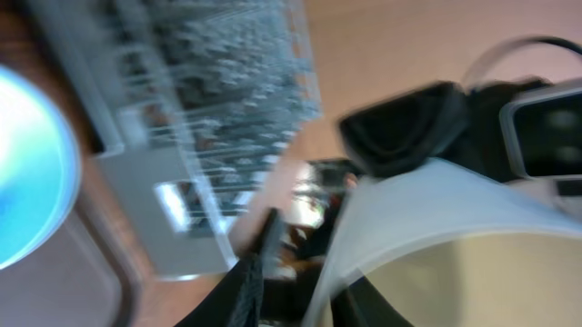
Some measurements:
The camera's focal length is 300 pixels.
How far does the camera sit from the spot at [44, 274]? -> 9 in
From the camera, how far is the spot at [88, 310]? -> 10 in
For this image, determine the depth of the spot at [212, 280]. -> 17 in
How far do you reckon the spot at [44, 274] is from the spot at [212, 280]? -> 9 in
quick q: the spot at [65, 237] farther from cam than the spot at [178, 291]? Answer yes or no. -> no
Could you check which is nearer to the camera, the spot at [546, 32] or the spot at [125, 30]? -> the spot at [125, 30]
